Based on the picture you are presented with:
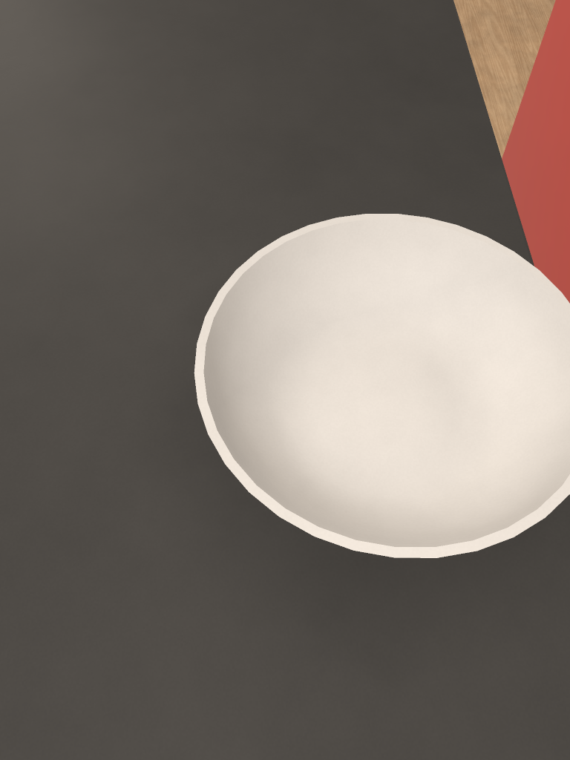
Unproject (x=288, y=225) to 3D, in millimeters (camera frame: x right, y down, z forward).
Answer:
(1, -68, 291)

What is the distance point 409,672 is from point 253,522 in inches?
2.60

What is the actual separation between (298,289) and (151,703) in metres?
0.147

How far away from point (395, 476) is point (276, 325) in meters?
0.070

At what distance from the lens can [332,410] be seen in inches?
9.34

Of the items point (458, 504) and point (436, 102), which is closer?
point (458, 504)

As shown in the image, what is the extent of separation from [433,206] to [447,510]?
5.81 inches

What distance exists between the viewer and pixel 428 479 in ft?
0.733

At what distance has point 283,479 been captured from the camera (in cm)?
21.3

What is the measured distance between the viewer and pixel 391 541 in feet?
0.637

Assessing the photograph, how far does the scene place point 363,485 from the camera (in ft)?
0.729

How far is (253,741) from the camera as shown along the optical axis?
0.187 meters

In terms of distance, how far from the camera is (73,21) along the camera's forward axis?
374mm

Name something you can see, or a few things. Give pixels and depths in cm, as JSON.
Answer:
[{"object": "bowl", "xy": [391, 385], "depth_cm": 24.3}]

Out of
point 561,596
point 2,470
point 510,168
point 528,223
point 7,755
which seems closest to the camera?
point 7,755

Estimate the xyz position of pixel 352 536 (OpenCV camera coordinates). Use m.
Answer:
(0.020, 0.046, 0.193)

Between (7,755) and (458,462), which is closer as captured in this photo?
(7,755)

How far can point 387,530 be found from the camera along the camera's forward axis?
20.3 centimetres
